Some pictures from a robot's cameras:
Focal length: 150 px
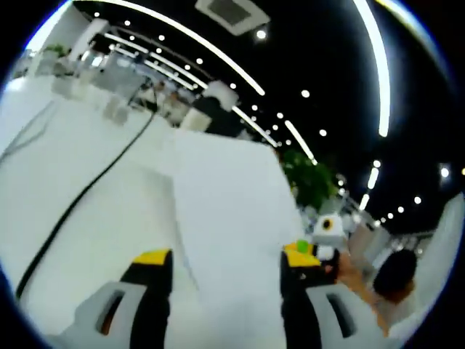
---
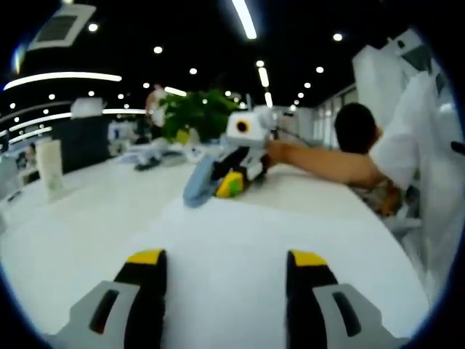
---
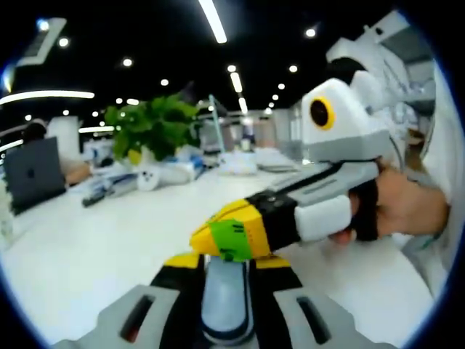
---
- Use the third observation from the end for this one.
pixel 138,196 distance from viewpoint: 16 centimeters
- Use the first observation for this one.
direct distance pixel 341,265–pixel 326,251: 6 centimeters
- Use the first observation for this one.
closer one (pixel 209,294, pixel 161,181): pixel 209,294
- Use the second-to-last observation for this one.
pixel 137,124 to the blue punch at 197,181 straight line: 604 centimeters
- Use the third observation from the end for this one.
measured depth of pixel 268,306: 13 centimeters
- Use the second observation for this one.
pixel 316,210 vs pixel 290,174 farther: pixel 290,174
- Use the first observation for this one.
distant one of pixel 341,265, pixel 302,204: pixel 302,204
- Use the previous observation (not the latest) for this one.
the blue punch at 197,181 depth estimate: 19 centimeters
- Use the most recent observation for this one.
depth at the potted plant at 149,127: 32 centimeters
